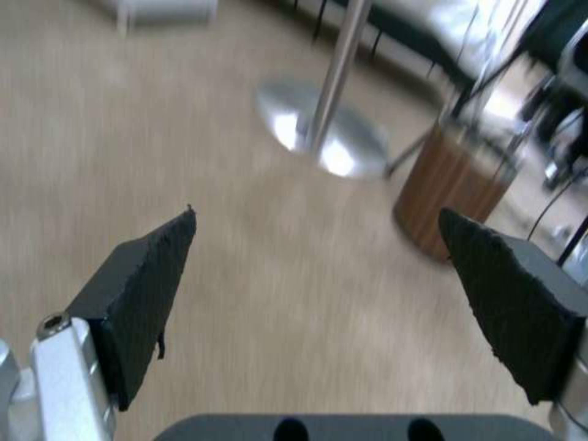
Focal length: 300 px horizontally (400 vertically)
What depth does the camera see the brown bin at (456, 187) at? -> Looks like 68.3 cm.
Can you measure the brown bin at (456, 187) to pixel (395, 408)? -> Around 41.5 cm, point to point.
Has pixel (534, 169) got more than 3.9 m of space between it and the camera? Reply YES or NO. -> NO
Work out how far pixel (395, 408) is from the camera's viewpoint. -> Close to 46.1 cm.
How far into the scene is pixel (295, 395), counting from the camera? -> 42.1 cm.
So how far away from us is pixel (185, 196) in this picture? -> Around 61.0 cm.
